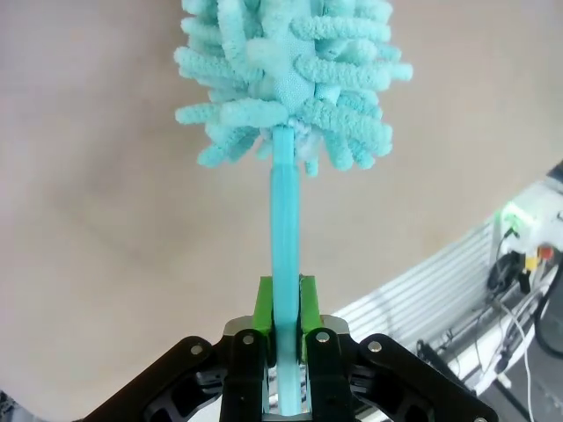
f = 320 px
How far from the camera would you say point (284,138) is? 10.2 cm, roughly.
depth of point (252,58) Close to 9.3 cm.
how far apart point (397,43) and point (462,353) Roughly 80.8 cm.
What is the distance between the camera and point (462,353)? 71.6 cm from the camera.
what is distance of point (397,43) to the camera 24.3 cm or so.
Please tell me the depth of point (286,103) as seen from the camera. 9.9 cm from the camera.
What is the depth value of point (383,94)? Looks like 26.1 cm.
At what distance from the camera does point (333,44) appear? Roughly 9.7 cm from the viewpoint.
